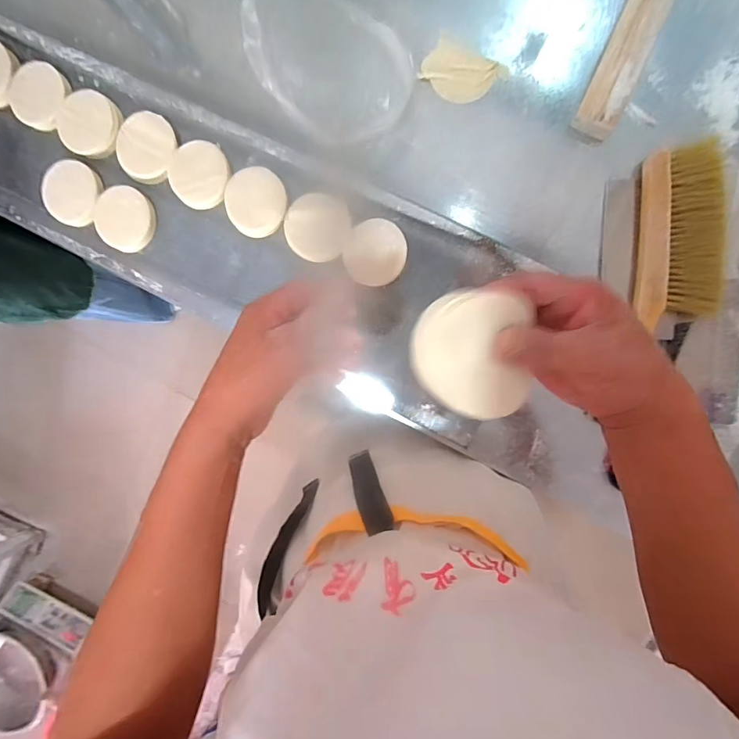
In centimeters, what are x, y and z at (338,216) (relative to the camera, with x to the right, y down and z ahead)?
(-4.4, -20.3, 59.0)

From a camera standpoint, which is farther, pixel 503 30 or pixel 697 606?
pixel 503 30

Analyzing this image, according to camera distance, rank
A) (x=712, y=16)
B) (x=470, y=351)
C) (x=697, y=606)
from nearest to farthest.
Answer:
(x=470, y=351) → (x=697, y=606) → (x=712, y=16)

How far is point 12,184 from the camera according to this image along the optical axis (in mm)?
659

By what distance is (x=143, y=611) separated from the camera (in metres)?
0.290

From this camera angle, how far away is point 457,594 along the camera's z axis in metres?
0.297

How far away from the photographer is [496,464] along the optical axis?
2.124ft

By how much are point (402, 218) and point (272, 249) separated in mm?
187

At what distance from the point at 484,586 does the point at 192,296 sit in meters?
0.544

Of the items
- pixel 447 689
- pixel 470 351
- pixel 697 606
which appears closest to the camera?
pixel 447 689

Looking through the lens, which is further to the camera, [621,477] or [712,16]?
[712,16]

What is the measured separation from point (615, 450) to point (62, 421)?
2.090 m

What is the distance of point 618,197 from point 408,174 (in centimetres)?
28.6

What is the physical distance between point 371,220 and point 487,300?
0.350 meters

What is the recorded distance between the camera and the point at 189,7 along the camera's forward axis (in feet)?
2.167

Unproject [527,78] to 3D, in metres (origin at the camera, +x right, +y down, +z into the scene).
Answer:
(0.207, -0.384, 0.605)

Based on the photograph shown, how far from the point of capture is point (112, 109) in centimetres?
64.0

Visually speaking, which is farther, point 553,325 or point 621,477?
point 621,477

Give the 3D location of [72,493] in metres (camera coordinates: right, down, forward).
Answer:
(-1.261, 0.529, 1.779)

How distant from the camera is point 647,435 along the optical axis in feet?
1.077

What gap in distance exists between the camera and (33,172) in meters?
0.651

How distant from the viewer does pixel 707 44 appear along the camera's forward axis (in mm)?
600

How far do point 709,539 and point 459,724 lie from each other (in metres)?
0.237
